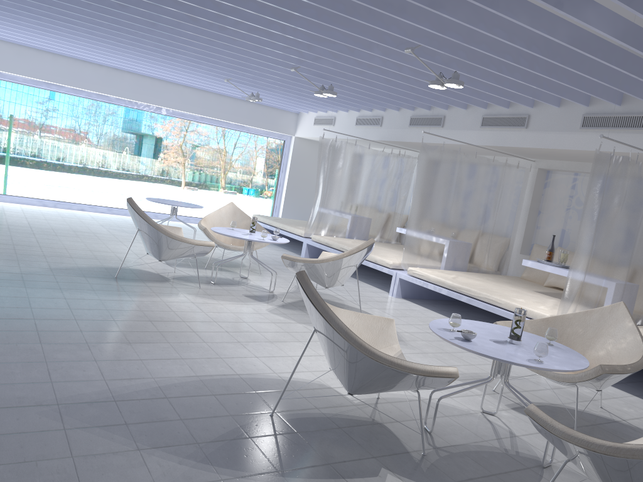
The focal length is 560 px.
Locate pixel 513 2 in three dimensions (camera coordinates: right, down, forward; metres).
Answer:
(1.25, -1.54, 3.61)

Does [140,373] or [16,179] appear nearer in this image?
[140,373]

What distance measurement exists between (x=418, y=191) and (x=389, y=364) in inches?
171

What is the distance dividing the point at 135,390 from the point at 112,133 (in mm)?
9329

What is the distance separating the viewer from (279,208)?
11.5 meters

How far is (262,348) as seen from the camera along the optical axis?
12.7 feet

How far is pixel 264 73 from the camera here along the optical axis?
7.25 metres

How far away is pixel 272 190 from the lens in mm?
13129

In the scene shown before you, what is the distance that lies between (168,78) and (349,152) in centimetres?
338

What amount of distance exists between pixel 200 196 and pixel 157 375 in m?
9.51

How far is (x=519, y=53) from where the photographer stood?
469 centimetres

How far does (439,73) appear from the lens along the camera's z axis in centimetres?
563

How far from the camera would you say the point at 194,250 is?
204 inches

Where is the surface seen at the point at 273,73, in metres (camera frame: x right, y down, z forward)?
(-0.63, -2.21, 7.32)

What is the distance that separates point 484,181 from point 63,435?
5.96 meters

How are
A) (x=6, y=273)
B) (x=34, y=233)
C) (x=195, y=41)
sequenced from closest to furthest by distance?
(x=6, y=273)
(x=195, y=41)
(x=34, y=233)

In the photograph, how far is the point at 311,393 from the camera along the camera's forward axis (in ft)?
10.5

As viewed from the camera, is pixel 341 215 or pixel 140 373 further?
pixel 341 215

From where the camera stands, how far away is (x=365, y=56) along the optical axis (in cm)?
555

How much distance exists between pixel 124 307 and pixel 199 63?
4363 mm

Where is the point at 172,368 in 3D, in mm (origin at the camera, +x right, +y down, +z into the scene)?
(-859, 732, 3207)

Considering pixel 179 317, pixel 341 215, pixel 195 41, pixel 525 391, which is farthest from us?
pixel 341 215

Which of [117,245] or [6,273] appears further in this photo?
[117,245]
